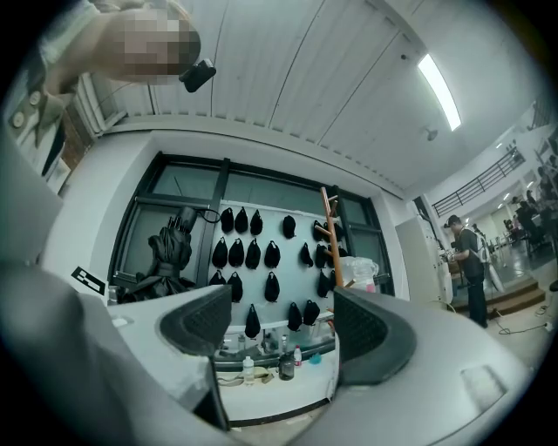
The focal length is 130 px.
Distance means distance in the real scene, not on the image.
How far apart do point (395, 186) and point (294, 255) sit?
113.04 inches

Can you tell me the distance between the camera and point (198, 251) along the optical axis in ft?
3.412

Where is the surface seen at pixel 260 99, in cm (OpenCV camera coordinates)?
(-20.1, -130.3, 109.4)

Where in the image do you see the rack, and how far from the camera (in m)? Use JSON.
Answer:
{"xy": [330, 234], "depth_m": 0.639}

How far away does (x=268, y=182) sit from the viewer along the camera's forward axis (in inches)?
69.02

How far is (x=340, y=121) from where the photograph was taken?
1.291 metres

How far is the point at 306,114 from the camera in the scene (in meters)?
1.253

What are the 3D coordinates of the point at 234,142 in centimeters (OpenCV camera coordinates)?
(-50.2, -88.9, 129.5)

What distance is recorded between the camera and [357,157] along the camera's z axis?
1.777m

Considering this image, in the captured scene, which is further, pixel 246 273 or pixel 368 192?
pixel 368 192

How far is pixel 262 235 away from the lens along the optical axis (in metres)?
1.347

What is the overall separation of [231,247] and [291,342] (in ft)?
3.709

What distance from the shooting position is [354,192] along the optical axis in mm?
2167

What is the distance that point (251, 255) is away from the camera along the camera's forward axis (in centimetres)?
117.3

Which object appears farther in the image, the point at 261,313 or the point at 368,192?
the point at 368,192

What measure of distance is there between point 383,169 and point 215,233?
9.296 ft

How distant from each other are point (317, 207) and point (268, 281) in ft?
4.051

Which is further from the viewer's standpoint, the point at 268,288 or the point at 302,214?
the point at 302,214
